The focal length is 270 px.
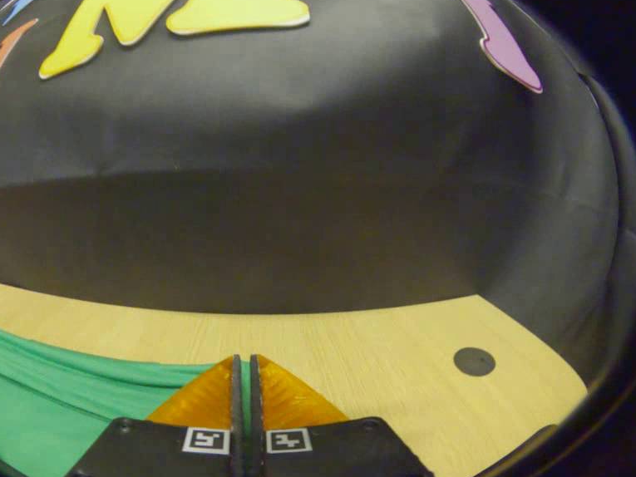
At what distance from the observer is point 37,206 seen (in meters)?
0.17

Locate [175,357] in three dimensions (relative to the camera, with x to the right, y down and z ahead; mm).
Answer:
(-130, 134, 206)

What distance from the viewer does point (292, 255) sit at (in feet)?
0.89

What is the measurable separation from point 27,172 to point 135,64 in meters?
0.19

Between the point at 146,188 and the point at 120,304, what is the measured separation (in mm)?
185

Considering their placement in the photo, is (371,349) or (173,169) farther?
(371,349)

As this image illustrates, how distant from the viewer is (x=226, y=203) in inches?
8.93

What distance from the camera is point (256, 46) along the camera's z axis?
0.18 m

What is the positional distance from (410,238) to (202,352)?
261mm

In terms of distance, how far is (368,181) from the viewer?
248mm

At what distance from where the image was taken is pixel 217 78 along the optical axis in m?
0.18

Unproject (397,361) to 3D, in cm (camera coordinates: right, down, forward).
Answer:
(9.1, 14.1, 24.2)

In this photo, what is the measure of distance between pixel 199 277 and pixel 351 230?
0.551 feet

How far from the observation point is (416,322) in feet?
1.04

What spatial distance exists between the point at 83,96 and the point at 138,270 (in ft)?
0.76

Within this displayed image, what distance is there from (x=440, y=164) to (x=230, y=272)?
0.850ft

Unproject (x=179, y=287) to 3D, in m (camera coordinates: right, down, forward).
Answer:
(-0.151, 0.062, 0.260)

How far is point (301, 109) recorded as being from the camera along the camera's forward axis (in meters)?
0.20

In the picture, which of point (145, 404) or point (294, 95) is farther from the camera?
point (294, 95)

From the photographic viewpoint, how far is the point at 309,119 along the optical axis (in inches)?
8.23
